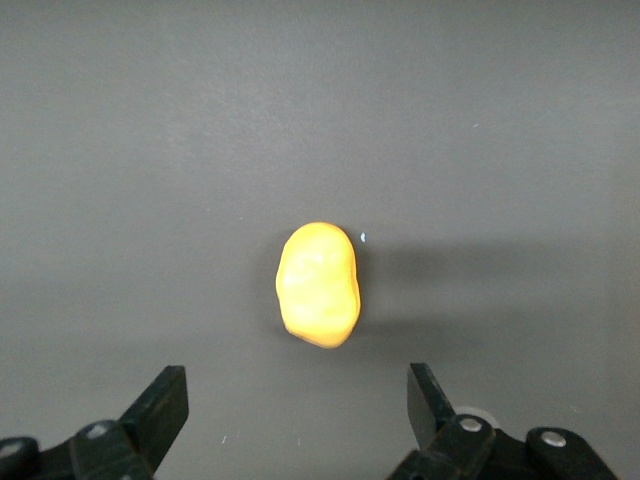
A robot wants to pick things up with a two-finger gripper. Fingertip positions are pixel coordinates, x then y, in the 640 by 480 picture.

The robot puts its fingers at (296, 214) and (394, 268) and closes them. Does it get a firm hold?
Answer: No

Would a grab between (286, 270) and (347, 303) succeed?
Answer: No

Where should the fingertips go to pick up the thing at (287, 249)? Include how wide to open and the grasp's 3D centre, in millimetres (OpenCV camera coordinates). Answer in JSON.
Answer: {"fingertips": [[267, 287], [370, 276]], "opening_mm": 80, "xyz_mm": [-4, 29, 301]}

